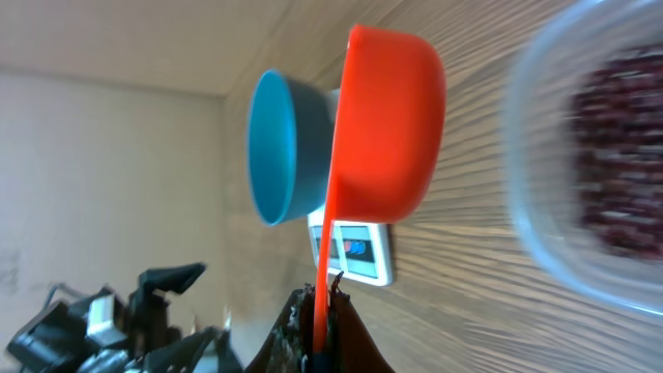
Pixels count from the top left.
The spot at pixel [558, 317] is 0.0 in above the tabletop.
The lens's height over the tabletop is 8.6 in.
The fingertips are 6.8 in off the tabletop.
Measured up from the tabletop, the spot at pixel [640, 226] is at 1.6 in.
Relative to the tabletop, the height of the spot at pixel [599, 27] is 2.7 in.
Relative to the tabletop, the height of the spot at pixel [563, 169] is 1.9 in.
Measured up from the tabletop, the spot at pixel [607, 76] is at 1.7 in.
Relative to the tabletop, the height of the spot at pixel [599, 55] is 2.1 in.
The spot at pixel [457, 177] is 0.0 in above the tabletop.
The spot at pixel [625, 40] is 2.0 in above the tabletop.
